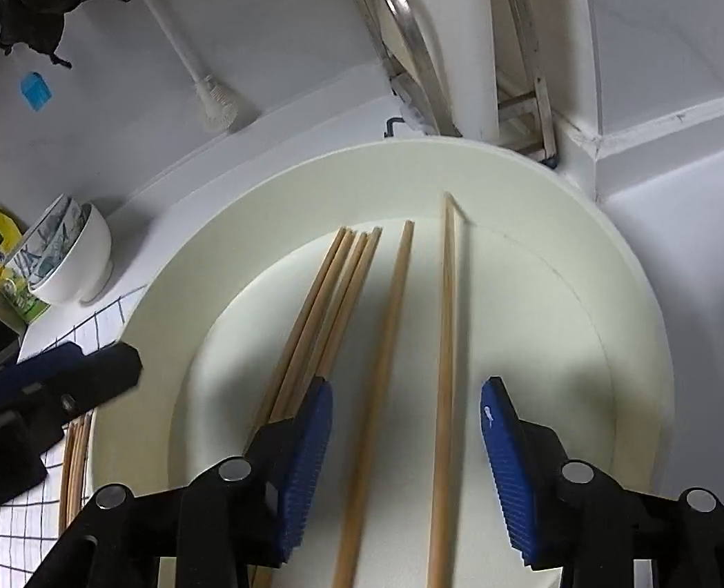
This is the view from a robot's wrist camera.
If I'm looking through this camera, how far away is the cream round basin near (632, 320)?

5.5 inches

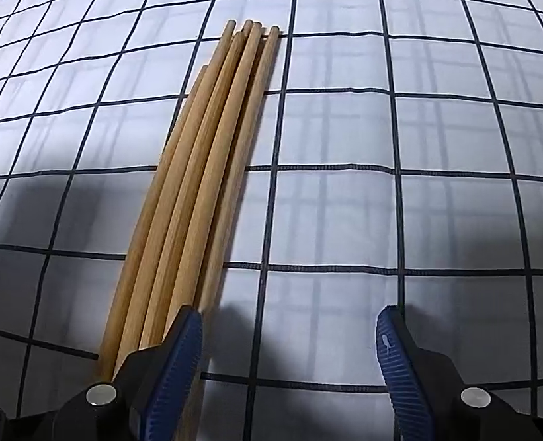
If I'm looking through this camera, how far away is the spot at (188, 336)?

4.2 inches

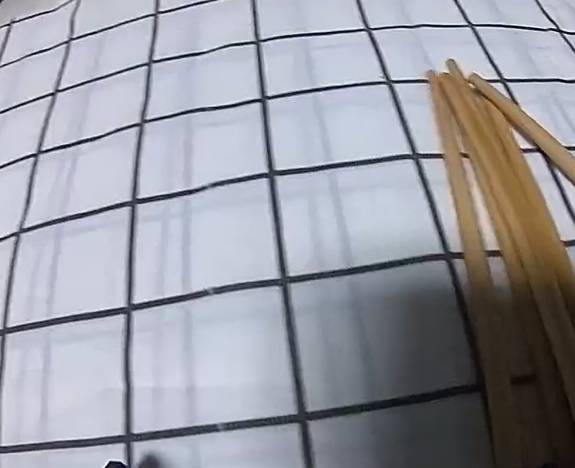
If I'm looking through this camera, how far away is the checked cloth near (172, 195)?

6.3 inches

